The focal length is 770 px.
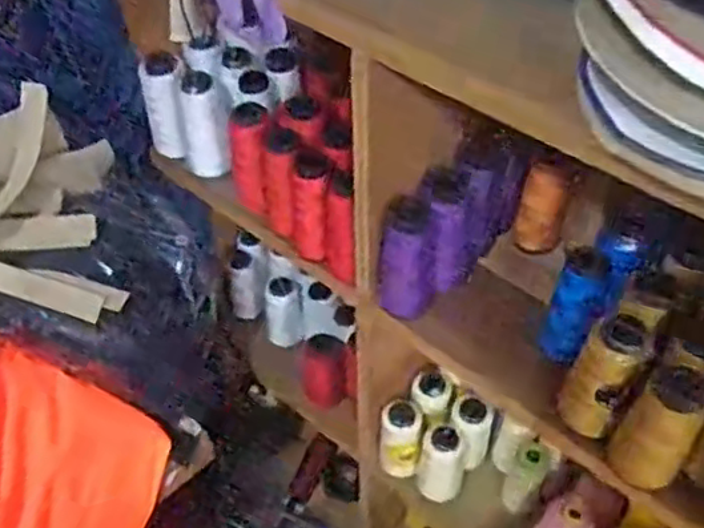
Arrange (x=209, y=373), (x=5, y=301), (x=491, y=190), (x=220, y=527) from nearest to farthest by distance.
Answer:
(x=491, y=190), (x=5, y=301), (x=209, y=373), (x=220, y=527)

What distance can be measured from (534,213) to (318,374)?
36.2 centimetres

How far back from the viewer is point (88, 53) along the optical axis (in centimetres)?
81.9

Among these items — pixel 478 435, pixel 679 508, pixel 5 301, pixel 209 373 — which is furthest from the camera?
pixel 209 373

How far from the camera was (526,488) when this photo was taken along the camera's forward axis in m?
0.879

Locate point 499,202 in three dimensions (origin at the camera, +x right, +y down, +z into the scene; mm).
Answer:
(129, -53, 689)

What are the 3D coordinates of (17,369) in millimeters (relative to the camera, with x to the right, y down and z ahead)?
(-346, 109, 778)

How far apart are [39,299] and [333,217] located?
340 mm

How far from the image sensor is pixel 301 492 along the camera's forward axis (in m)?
1.266

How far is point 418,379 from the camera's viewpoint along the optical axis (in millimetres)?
907

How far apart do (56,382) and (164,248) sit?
0.192 meters

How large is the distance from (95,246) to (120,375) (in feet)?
0.511

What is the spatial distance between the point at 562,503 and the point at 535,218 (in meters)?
0.317

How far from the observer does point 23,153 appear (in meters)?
0.812

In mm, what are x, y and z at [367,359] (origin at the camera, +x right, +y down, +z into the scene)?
(16, 98, 790)

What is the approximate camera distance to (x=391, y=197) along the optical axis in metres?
0.656

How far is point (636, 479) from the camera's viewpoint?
603mm

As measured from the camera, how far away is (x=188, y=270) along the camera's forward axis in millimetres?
900

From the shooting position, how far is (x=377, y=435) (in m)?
0.896

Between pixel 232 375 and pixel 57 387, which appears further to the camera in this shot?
pixel 232 375

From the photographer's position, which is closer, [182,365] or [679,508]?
[679,508]

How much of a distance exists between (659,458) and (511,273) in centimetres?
22.1

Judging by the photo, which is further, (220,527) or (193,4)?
(220,527)
